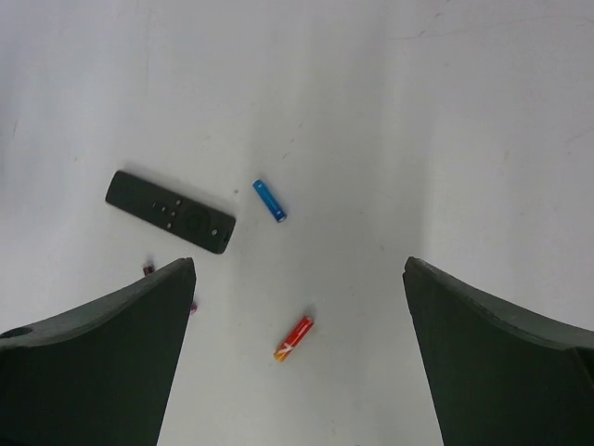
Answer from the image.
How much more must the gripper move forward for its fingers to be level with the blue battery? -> 15.1 centimeters.
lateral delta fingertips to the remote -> Left: 10.1 centimeters.
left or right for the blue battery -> Left.
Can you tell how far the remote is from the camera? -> 33.7 centimeters.
